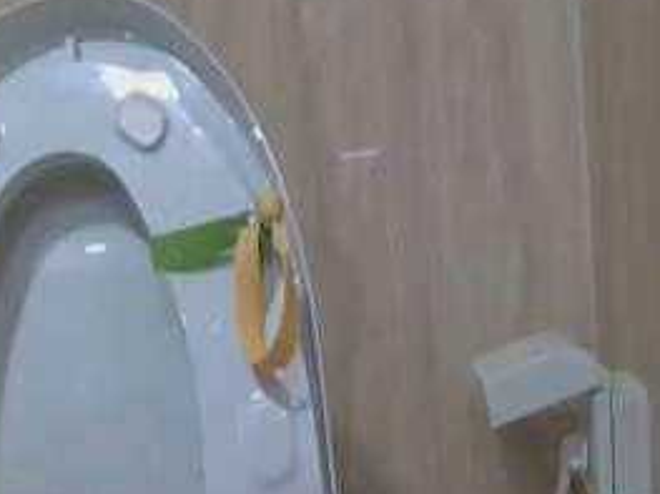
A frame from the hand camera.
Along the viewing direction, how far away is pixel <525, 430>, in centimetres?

96.3cm.

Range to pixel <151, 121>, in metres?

Around 0.651m.

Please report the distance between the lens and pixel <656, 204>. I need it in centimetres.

Looks like 74.2cm.

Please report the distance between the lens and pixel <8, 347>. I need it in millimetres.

Its depth is about 663mm.

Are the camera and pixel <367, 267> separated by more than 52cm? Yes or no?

yes

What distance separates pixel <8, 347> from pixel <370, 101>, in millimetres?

About 467mm, straight-line.

